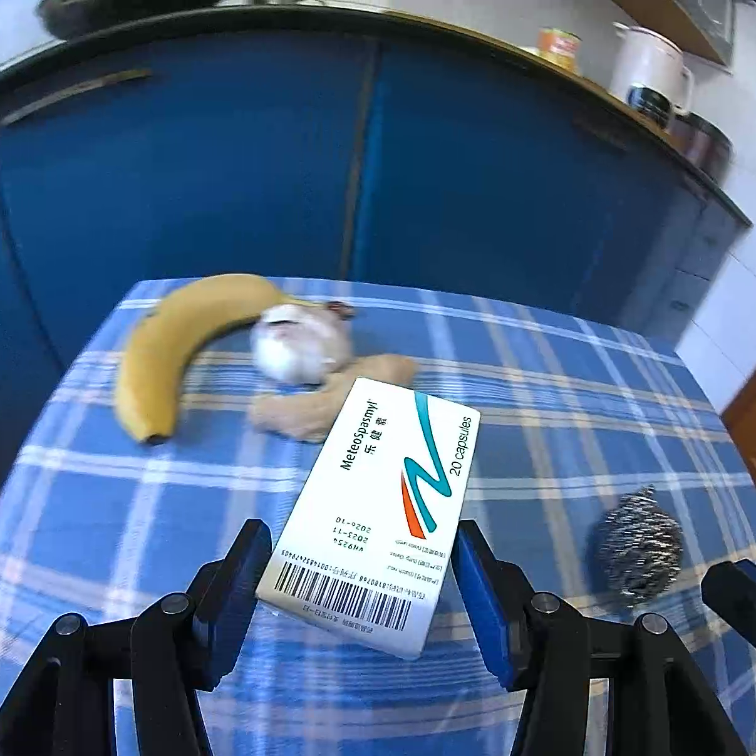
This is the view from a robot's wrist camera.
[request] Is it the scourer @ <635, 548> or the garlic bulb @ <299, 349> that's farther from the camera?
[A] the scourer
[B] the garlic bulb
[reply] [B] the garlic bulb
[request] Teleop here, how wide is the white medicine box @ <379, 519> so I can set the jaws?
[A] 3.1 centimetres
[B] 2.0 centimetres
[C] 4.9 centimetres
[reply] [C] 4.9 centimetres
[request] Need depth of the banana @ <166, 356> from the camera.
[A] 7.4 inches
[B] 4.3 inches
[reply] [A] 7.4 inches
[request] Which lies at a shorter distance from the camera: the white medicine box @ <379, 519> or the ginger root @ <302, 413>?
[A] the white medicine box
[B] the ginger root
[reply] [A] the white medicine box
